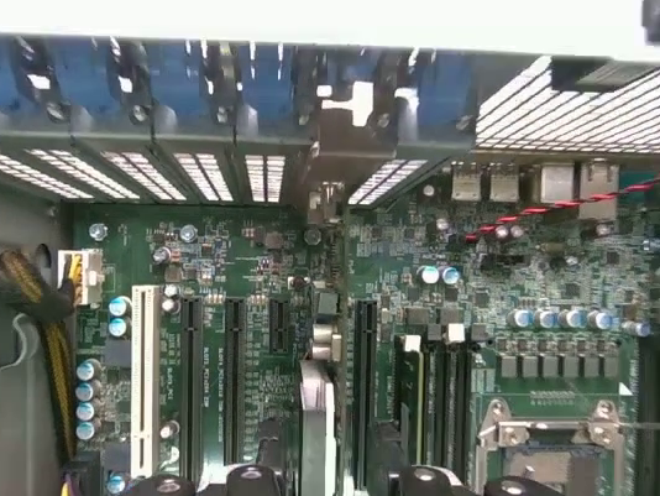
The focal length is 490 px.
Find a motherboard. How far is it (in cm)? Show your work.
Pixel: (491, 342)
Opposite edges: (77, 377), (638, 365)
Size in the image = sqrt((638 - 77)**2 + (377 - 365)**2) = 561 px
Real size ~ 27.2 cm
Depth = focal length * real size / size in the image = 490 * 27.2 / 561 = 23.8 cm
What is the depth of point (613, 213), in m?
0.210
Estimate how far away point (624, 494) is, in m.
0.242
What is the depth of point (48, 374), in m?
0.211
